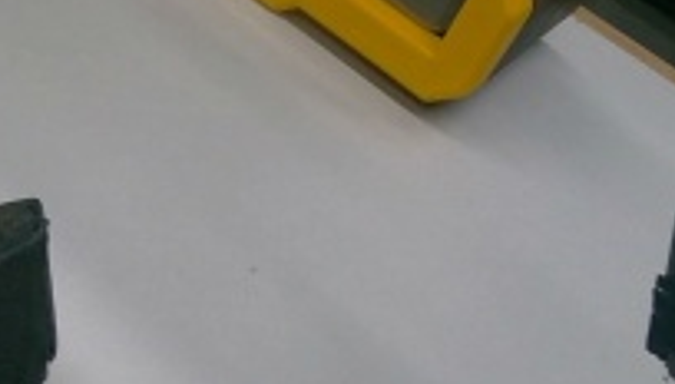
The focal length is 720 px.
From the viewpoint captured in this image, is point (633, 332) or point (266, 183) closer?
point (266, 183)

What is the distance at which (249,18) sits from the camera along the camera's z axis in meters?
0.26

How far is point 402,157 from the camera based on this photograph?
0.766 ft

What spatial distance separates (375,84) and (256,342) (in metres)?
0.13

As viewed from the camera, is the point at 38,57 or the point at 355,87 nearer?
the point at 38,57

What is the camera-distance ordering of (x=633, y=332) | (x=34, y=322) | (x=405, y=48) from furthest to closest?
(x=405, y=48)
(x=633, y=332)
(x=34, y=322)

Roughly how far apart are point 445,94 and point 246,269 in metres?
0.11

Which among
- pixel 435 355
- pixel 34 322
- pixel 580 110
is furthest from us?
pixel 580 110

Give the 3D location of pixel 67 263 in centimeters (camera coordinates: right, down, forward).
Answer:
(-5.8, 1.5, 15.1)

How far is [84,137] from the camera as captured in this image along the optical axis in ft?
0.59

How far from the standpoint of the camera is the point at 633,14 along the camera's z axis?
1.51 metres

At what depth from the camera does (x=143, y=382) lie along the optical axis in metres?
0.14

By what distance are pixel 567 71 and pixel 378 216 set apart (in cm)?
18.1

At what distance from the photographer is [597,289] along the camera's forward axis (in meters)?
0.23

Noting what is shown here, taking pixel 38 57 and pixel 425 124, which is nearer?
pixel 38 57

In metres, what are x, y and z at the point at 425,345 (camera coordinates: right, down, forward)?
(0.021, 0.038, 0.179)

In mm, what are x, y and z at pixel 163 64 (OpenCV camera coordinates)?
(-53, -39, 215)

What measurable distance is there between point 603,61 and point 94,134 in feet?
0.93

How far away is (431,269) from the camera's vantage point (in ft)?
0.66

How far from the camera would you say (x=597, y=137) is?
30.8 centimetres

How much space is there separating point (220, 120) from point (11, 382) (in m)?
0.13

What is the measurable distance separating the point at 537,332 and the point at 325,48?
4.93 inches

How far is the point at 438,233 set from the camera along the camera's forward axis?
21.2 cm
